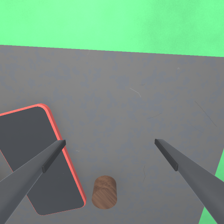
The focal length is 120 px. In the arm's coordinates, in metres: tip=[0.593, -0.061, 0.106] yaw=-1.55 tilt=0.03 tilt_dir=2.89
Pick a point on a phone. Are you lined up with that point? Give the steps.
Phone: pixel (28, 142)
Where the gripper would land: (110, 129)
Offset right in the image ~ -0.093 m
Offset up in the image ~ -0.010 m
Image right, in the arm's axes = (cos(yaw), sin(yaw)) = (cos(-1.55), sin(-1.55)) = (0.021, -1.000)
Image up, in the arm's axes = (-sin(yaw), cos(yaw)) = (1.000, 0.021)
Move = offset right * image right + offset up * image up = -0.093 * (0.021, -1.000) + (-0.010) * (1.000, 0.021) = (-0.012, 0.093) m
New position = tip + move = (0.593, -0.061) + (-0.012, 0.093) = (0.581, 0.032) m
Distance to move = sqrt((-0.012)**2 + 0.093**2) = 0.094 m
Lined up (within 0.02 m)? 0.094 >= 0.02, so no
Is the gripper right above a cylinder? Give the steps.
Cylinder: pixel (104, 193)
Where the gripper would land: (110, 129)
Offset right in the image ~ -0.007 m
Offset up in the image ~ -0.070 m
Image right, in the arm's axes = (cos(yaw), sin(yaw)) = (cos(-1.55), sin(-1.55)) = (0.021, -1.000)
Image up, in the arm's axes = (-sin(yaw), cos(yaw)) = (1.000, 0.021)
Move = offset right * image right + offset up * image up = -0.007 * (0.021, -1.000) + (-0.070) * (1.000, 0.021) = (-0.070, 0.006) m
New position = tip + move = (0.593, -0.061) + (-0.070, 0.006) = (0.523, -0.055) m
Distance to move = sqrt((-0.070)**2 + 0.006**2) = 0.070 m
Lined up (within 0.02 m)? 0.070 >= 0.02, so no
